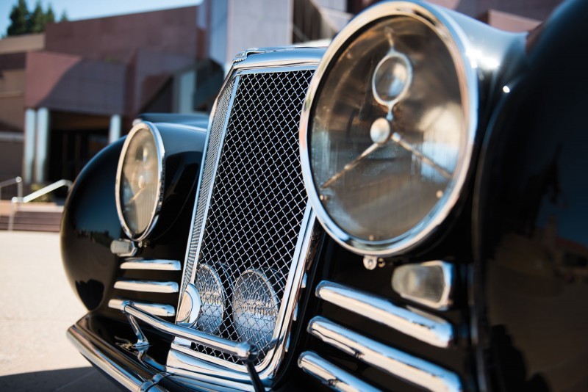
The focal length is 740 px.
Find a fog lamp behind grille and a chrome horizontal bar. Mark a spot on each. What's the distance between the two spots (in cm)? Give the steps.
Fog lamp behind grille: pixel (254, 308), depth ≈ 108.6 cm
Chrome horizontal bar: pixel (388, 314), depth ≈ 87.4 cm
Gap in the image plane ≈ 17.1 cm
Depth gap = 108.6 - 87.4 = 21.2 cm
Distance = √(gap in the image plane² + depth gap²) = √(17.1² + 21.2²) = 27.2 cm
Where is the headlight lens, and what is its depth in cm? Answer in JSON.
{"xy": [389, 128], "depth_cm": 89.0}
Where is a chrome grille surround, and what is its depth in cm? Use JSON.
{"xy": [253, 199], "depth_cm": 115.0}
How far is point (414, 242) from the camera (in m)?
0.83
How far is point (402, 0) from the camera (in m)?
0.85
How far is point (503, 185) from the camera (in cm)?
79.6
